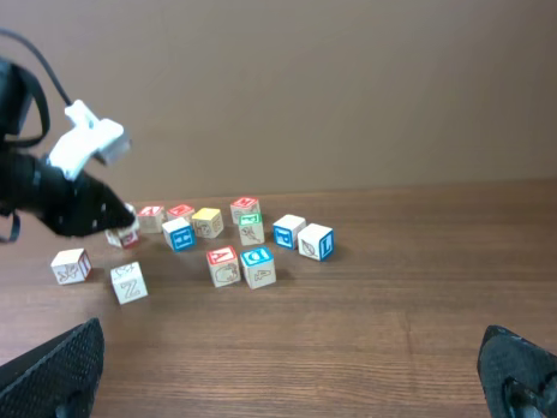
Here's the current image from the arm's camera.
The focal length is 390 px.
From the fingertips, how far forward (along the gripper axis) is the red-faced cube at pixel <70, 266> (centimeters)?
31 cm
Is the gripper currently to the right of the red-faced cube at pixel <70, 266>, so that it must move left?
yes
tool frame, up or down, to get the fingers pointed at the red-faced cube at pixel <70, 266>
down
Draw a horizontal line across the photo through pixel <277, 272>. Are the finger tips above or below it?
below
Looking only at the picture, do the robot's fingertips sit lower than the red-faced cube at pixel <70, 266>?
yes
